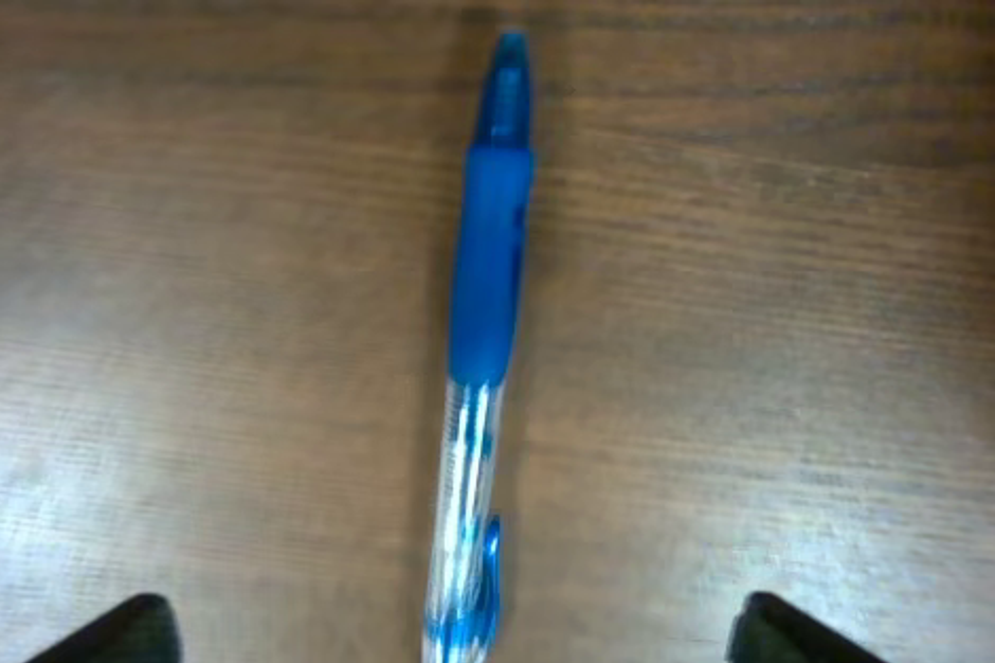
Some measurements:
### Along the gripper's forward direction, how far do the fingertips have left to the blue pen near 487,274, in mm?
42

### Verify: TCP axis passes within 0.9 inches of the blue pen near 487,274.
no

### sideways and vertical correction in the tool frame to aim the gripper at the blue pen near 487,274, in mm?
right 5 / up 37

